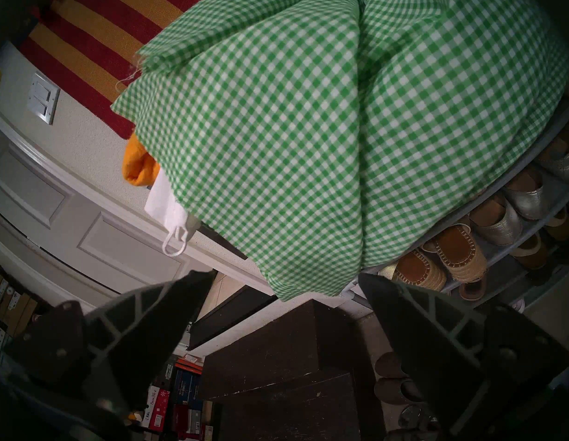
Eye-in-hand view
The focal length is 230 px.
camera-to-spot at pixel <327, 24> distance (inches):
3.4
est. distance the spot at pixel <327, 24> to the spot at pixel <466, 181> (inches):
4.1
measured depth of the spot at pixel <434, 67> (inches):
3.4
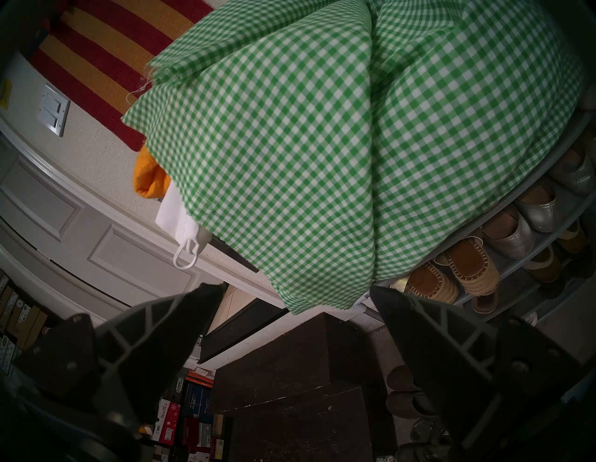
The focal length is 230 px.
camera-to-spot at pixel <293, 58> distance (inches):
3.8
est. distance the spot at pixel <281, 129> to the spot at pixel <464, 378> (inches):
4.9
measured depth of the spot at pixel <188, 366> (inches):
52.0
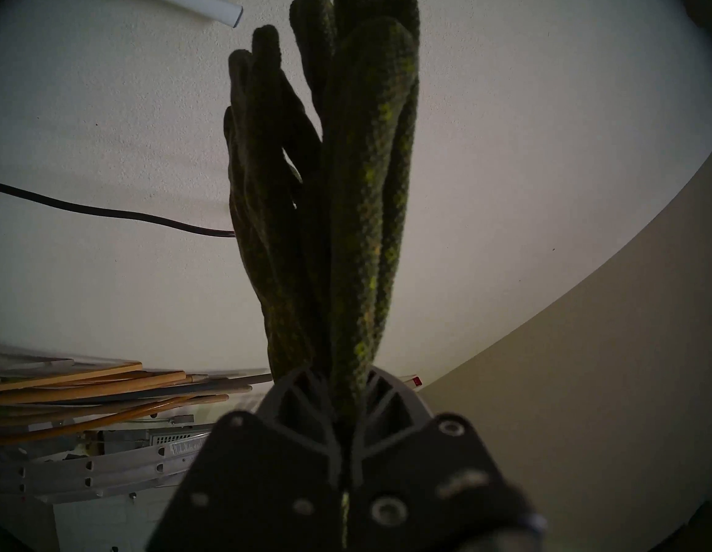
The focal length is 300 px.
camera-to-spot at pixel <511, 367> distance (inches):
78.1
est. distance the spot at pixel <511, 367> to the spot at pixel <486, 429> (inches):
19.8
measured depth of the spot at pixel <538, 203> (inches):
37.2
